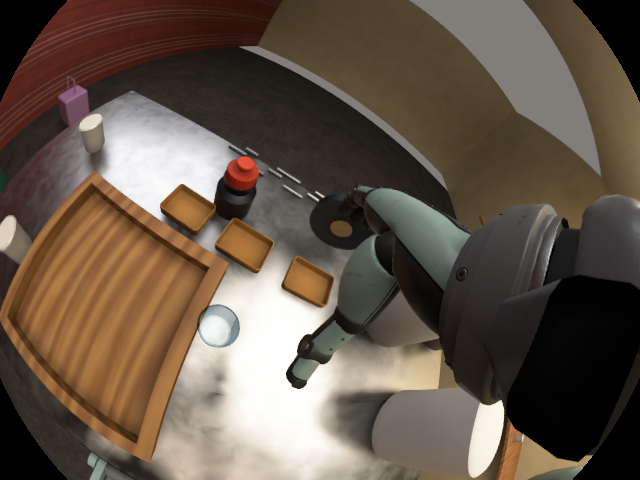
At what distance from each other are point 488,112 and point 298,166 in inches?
240.18

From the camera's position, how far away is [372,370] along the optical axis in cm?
48.8

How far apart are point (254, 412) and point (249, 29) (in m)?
6.80

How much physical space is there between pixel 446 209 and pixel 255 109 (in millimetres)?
4448

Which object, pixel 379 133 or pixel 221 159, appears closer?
pixel 221 159

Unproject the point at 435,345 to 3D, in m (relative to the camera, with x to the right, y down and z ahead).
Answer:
(0.402, 0.367, 0.590)

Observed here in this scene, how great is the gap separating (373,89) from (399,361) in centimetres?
630.9

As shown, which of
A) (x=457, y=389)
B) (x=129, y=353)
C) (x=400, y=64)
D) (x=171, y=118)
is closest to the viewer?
(x=129, y=353)

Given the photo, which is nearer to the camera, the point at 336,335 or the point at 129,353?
the point at 336,335

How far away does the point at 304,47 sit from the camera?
13.579 ft

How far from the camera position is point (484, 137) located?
4.45 metres

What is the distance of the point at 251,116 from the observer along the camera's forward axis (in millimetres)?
2220

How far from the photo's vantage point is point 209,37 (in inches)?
99.42

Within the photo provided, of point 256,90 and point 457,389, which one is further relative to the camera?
point 256,90

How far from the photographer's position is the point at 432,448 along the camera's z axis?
0.23m

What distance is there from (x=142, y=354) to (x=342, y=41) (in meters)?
6.64

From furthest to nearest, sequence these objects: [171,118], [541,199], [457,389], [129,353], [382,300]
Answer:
1. [541,199]
2. [171,118]
3. [457,389]
4. [129,353]
5. [382,300]

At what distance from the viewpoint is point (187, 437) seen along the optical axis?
21.1cm

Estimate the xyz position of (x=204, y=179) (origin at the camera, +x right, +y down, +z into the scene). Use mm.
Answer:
(-320, -168, 505)

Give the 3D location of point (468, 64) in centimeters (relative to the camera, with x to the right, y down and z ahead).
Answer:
(394.4, -466.1, 314.4)

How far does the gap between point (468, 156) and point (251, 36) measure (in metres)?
7.28

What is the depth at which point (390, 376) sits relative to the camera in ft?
1.65

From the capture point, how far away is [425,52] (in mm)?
3402
